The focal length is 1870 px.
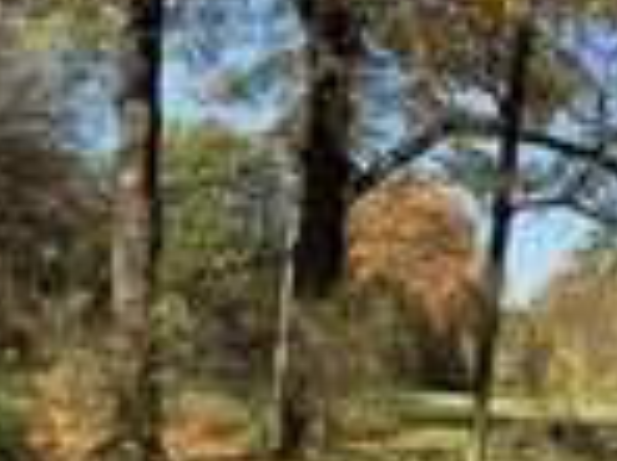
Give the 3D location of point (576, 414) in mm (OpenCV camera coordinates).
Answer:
(2116, 1467, 15543)

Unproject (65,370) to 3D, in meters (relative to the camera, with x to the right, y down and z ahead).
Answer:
(-2.23, 1.26, 16.92)

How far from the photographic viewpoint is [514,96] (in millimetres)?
11874

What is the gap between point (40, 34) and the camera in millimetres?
16357

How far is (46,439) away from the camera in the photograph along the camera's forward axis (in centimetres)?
1699

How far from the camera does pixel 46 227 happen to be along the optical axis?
142ft

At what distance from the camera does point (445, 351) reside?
61.2 metres

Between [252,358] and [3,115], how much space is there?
977 cm

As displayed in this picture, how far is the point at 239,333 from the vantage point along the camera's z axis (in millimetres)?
31920

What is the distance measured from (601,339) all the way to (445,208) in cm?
312

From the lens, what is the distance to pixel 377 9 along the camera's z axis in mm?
13155

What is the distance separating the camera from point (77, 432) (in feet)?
55.0

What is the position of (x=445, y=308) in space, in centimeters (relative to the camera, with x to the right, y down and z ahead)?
(376, 217, 5422)

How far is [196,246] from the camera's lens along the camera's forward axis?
51450 millimetres

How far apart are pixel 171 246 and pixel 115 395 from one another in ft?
123
